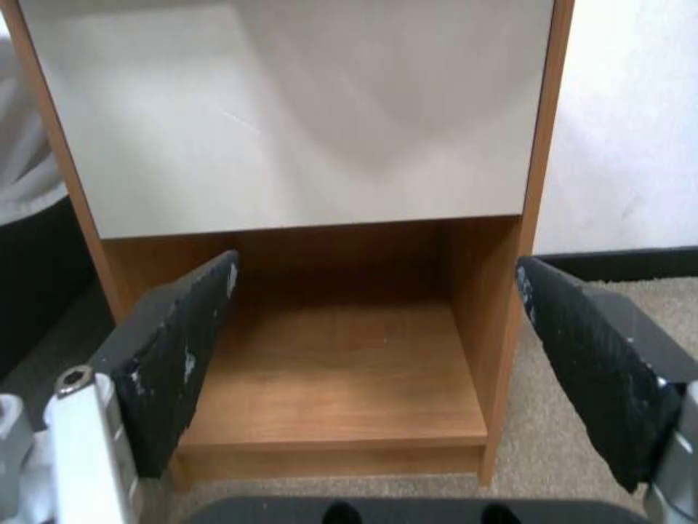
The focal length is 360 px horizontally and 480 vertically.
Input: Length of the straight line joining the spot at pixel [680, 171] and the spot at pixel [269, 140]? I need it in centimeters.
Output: About 68.8 centimeters.
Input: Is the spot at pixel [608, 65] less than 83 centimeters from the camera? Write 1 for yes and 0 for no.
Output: 1
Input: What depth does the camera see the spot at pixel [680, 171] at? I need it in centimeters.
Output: About 57.9 centimeters.
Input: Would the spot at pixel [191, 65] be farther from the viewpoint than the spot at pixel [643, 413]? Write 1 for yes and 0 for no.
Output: 1
